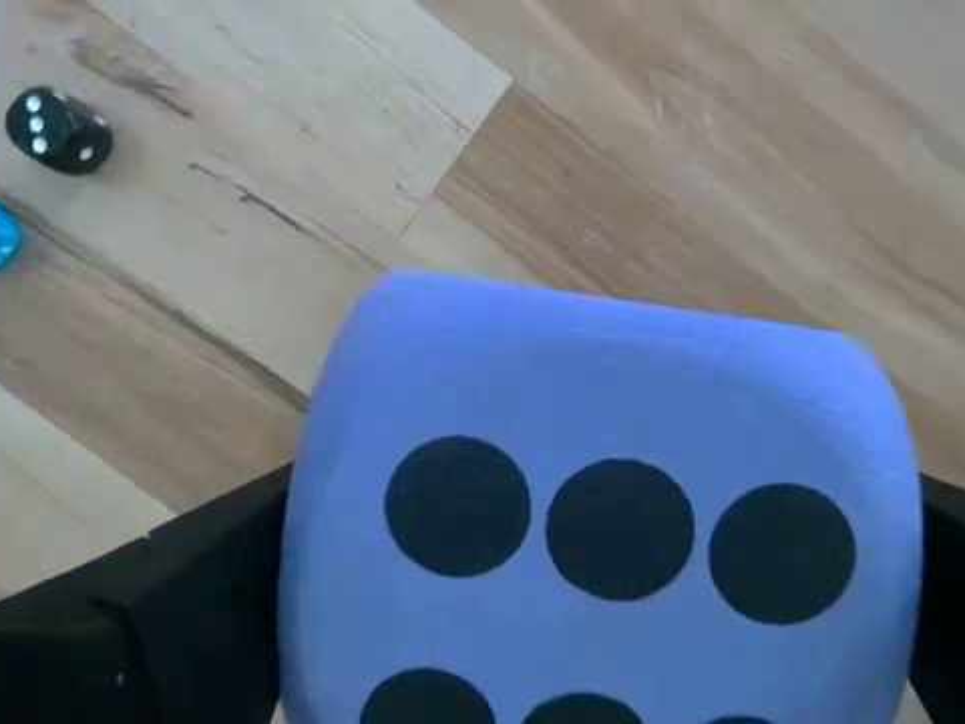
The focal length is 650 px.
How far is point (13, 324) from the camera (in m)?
0.154
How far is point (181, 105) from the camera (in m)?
0.147
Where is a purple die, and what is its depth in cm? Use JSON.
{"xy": [604, 525], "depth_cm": 6.9}
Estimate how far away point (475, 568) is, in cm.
6.9
